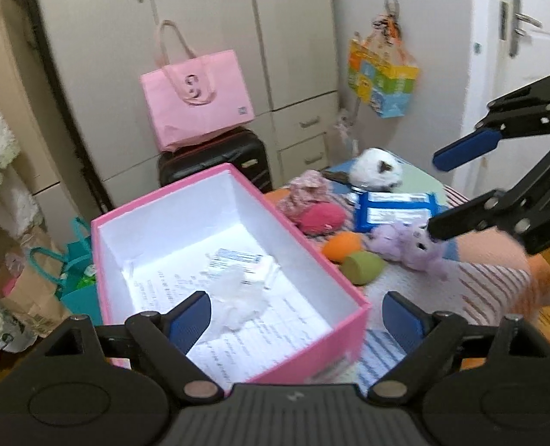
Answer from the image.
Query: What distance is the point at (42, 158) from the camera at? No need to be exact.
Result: The point at (42, 158) is at a depth of 0.94 metres.
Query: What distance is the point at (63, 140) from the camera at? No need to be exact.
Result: The point at (63, 140) is at a depth of 1.07 metres.
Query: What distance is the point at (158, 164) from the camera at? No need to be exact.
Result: The point at (158, 164) is at a depth of 1.03 metres.
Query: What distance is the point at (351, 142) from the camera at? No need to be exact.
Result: The point at (351, 142) is at a depth of 1.33 metres.
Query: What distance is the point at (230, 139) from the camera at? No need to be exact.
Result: The point at (230, 139) is at a depth of 1.02 metres.
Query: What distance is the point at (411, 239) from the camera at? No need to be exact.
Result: The point at (411, 239) is at a depth of 0.38 metres.
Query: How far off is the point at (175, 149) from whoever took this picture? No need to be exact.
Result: The range from the camera to the point at (175, 149) is 0.97 metres.
